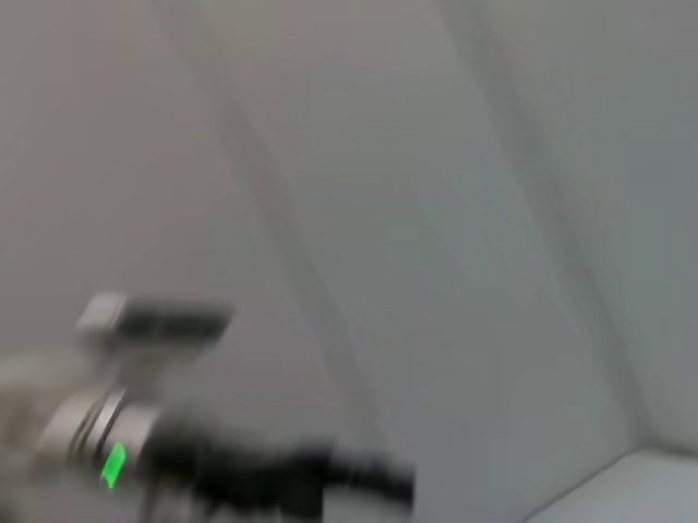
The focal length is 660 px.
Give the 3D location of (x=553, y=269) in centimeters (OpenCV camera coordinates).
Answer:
(29.8, 1.0, 100.3)

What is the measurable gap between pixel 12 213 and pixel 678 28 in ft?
2.91

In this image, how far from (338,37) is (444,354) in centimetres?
47.3

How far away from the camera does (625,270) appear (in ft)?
3.25

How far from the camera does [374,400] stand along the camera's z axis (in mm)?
931

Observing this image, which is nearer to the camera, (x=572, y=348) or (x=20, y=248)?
(x=20, y=248)

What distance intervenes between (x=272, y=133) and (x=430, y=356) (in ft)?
1.27

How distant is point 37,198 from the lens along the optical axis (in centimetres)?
85.1

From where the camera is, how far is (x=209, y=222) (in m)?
0.88

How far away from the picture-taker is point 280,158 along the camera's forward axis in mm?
905

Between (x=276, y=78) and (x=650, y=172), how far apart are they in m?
0.53

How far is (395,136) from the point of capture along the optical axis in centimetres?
94.2

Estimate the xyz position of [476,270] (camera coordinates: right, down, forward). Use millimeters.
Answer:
(176, 11, 969)

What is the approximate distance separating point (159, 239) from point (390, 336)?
1.123 ft

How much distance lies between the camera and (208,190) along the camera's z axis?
0.88 metres

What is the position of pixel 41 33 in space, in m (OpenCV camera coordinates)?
(-0.405, -0.297, 0.859)

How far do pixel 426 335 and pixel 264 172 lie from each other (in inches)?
12.80

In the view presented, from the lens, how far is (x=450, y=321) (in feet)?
3.15

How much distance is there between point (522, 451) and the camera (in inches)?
38.90
